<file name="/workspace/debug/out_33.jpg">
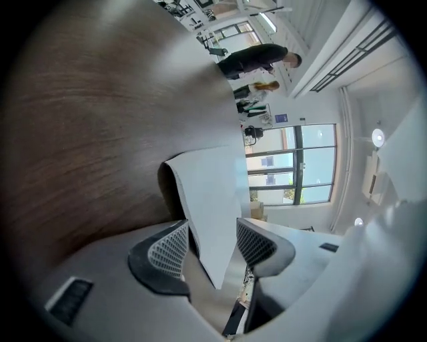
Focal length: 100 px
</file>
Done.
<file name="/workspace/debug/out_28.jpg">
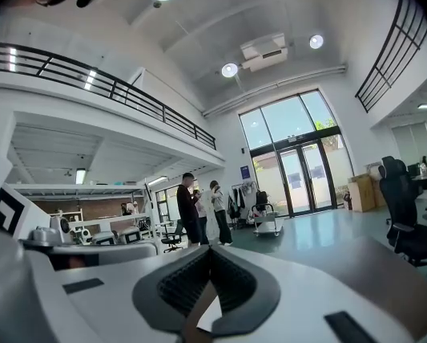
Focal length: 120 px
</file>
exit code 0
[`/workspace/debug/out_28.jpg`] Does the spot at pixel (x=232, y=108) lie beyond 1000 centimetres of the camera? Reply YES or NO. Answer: NO
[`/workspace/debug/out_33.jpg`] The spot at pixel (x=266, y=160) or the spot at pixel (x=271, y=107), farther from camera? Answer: the spot at pixel (x=266, y=160)
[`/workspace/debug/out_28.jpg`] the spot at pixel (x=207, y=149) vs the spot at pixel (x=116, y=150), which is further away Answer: the spot at pixel (x=207, y=149)
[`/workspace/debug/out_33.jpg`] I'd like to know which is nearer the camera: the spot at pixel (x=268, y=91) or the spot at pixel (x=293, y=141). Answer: the spot at pixel (x=268, y=91)
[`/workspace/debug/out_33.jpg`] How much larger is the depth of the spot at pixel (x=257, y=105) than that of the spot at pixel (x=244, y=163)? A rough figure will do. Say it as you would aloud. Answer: two hundred twenty-seven centimetres
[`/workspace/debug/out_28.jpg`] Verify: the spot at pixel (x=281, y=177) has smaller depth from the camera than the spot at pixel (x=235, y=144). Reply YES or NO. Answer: YES
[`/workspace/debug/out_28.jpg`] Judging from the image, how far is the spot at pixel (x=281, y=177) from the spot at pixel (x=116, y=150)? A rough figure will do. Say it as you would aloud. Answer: four hundred eighty-three centimetres
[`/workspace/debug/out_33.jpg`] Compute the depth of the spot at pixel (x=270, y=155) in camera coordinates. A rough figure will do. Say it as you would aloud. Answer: three hundred seventy-four centimetres
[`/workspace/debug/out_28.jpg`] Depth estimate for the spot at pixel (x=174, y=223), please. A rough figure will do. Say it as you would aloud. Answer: five hundred fifty-four centimetres
